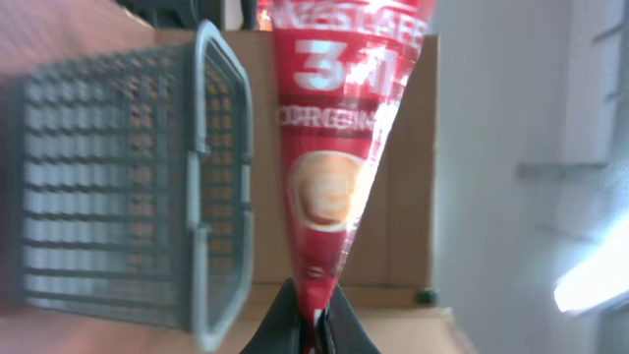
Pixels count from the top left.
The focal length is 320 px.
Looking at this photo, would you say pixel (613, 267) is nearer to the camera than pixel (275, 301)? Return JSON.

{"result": false}

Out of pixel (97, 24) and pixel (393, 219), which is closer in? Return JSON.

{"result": "pixel (97, 24)"}

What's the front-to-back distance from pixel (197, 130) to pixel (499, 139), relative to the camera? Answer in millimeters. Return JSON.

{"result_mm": 1614}

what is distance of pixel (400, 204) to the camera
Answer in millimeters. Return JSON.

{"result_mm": 898}

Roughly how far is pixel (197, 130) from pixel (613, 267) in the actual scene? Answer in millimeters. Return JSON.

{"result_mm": 1873}

